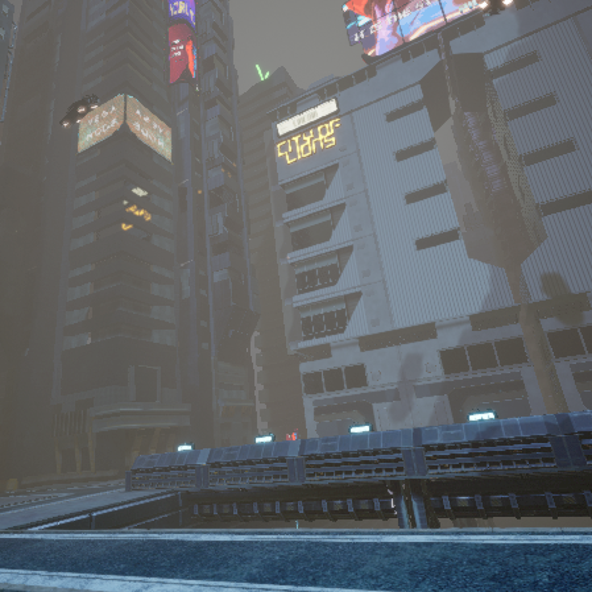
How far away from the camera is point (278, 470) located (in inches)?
893

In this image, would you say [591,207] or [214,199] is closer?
[591,207]

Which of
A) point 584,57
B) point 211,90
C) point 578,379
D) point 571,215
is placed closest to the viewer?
point 578,379

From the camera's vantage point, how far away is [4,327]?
4372 centimetres

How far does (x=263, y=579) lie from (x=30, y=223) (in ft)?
174

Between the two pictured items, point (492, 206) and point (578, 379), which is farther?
point (492, 206)

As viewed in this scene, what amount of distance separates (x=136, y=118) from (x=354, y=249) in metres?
32.4

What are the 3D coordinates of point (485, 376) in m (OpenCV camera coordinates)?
(18.54, 7.81, 42.66)

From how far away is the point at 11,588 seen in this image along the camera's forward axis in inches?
329

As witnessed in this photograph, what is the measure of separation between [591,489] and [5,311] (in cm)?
5032

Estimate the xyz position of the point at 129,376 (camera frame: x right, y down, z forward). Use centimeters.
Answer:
(-1689, 806, 4228)

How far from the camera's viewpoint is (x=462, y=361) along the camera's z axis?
44009mm

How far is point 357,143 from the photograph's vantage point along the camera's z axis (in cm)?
5503

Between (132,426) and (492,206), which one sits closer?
(132,426)

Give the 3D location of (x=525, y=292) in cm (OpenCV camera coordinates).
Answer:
(2445, -53, 4637)

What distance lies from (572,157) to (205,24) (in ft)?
187

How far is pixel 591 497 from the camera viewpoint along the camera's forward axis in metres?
17.2

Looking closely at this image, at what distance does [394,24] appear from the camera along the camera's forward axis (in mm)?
56608

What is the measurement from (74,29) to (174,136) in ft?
71.4

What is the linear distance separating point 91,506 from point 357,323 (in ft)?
113

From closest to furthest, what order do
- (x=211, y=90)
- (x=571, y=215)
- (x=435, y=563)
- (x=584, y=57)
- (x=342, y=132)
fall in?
(x=435, y=563) < (x=571, y=215) < (x=584, y=57) < (x=342, y=132) < (x=211, y=90)

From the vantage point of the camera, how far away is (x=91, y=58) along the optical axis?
188 ft

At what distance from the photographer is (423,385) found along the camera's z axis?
147ft
